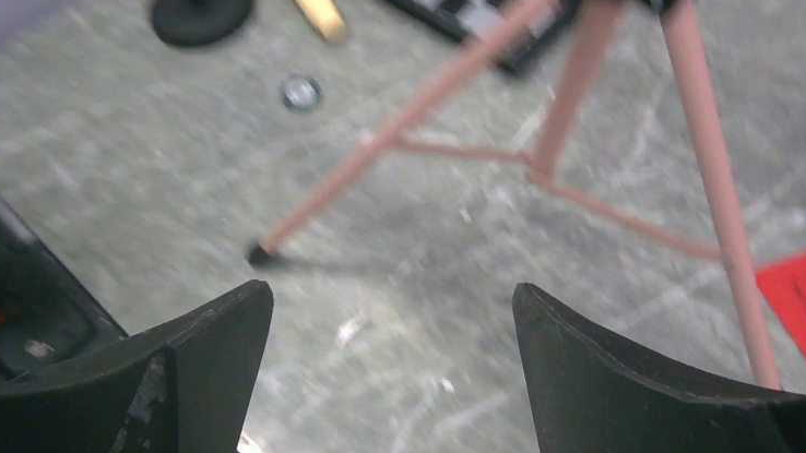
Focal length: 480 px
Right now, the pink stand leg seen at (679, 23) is 6.8 inches from the gripper tips.
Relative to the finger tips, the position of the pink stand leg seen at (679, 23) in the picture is higher.
